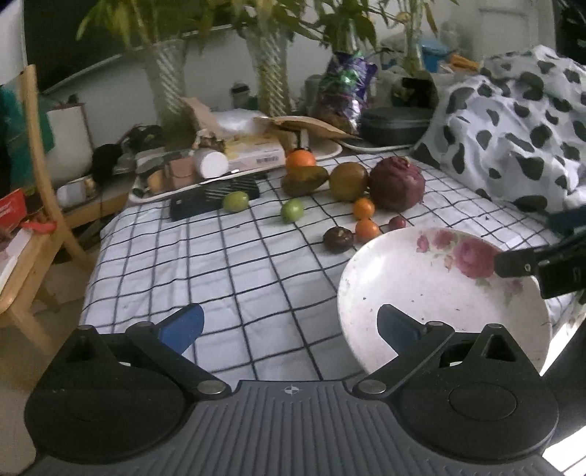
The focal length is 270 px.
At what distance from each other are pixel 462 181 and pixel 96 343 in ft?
1.685

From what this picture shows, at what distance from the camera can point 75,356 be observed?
0.063 m

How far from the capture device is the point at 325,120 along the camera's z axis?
55.4cm

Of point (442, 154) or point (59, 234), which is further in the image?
point (59, 234)

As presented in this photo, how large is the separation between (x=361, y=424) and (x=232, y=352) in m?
0.180

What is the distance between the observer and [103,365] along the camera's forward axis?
5.9 centimetres

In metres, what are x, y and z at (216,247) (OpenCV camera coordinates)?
(-0.090, 0.004, 0.321)

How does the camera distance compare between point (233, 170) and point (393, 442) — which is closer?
point (393, 442)

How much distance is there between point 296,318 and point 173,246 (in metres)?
0.196

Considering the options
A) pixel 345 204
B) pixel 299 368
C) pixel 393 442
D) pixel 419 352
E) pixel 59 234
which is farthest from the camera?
pixel 59 234

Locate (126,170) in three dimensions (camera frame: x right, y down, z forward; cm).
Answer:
(-47.7, -21.3, 66.7)

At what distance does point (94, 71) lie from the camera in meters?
0.691

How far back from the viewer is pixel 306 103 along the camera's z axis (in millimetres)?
847

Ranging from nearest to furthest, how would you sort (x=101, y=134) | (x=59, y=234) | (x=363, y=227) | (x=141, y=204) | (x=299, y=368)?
(x=299, y=368) < (x=363, y=227) < (x=141, y=204) < (x=59, y=234) < (x=101, y=134)

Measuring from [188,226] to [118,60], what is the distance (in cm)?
93.1

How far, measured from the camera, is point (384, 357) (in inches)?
7.08

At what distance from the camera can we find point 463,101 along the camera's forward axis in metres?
0.423

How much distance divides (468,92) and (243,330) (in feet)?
1.991

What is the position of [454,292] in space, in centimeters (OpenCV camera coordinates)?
(15.6, 4.7, 22.3)

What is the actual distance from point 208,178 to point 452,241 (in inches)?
15.07

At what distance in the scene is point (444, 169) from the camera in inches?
17.29

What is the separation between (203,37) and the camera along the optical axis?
405 millimetres
